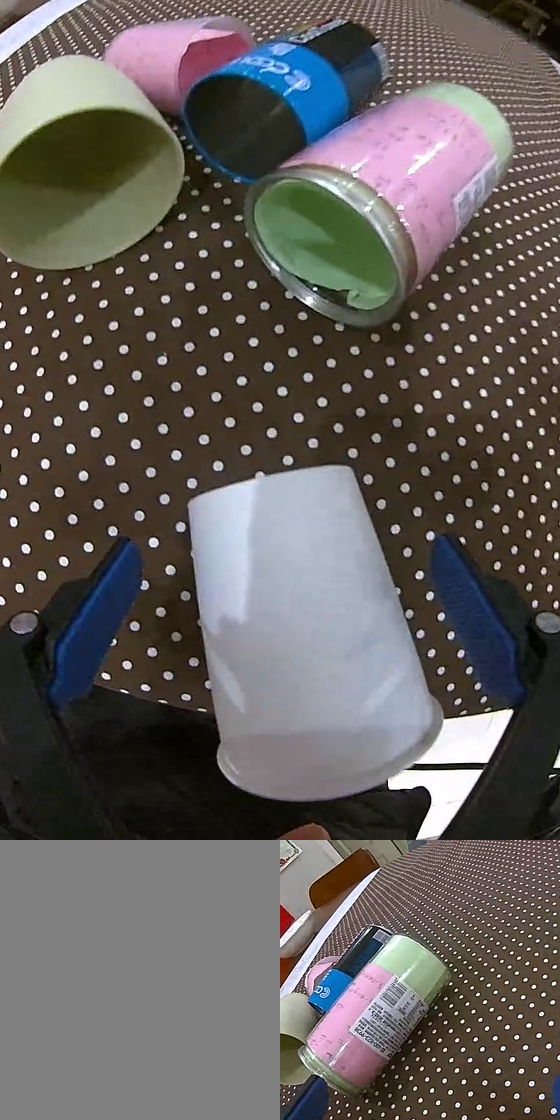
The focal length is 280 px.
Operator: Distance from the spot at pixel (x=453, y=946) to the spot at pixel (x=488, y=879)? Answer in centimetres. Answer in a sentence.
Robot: The estimated distance from the spot at pixel (x=453, y=946) to the spot at pixel (x=488, y=879) is 12.8 cm.
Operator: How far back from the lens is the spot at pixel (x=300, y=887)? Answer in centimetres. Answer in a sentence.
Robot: The estimated depth of the spot at pixel (x=300, y=887) from the camera is 136.5 cm.
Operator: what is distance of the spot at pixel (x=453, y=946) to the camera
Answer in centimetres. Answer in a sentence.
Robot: The spot at pixel (x=453, y=946) has a depth from the camera of 29.7 cm.
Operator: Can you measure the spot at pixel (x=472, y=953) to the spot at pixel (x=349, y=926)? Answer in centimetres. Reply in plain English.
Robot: Straight-line distance, the spot at pixel (x=472, y=953) to the spot at pixel (x=349, y=926): 37.7 cm.
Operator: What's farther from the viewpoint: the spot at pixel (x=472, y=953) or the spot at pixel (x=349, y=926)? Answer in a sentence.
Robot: In terms of distance to the camera, between the spot at pixel (x=472, y=953) and the spot at pixel (x=349, y=926) the larger belongs to the spot at pixel (x=349, y=926).
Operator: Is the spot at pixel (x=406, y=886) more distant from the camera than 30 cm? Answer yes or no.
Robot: Yes.
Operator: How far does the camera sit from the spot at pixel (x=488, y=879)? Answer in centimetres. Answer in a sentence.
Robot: Relative to the camera, the spot at pixel (x=488, y=879) sits at a depth of 35.5 cm.
